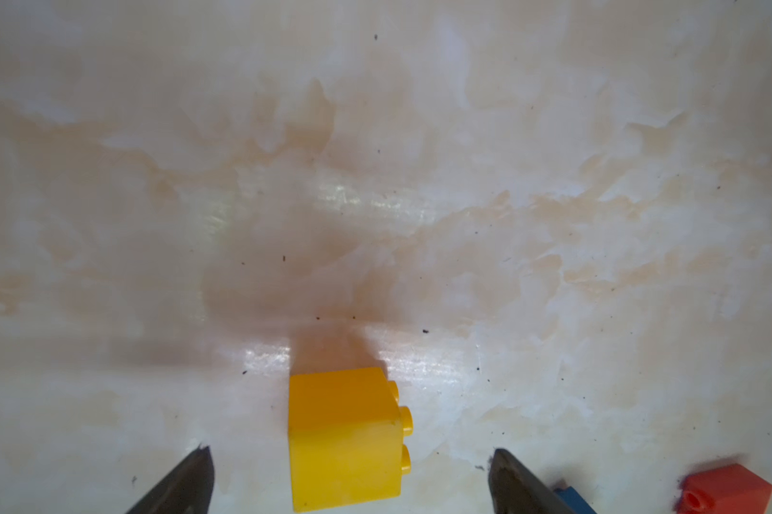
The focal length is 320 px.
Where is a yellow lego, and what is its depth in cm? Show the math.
Position in the image: (349, 425)
Edge pixels: (289, 444), (411, 432)
Apparent span = sqrt((411 - 289)^2 + (444 - 432)^2) = 123 px
Actual span: about 4.2 cm
Distance = focal length * actual span / apparent span = 320 * 4.2 / 123 = 10.9 cm
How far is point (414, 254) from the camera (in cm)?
12.7
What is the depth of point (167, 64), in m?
0.10
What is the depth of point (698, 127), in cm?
13.3
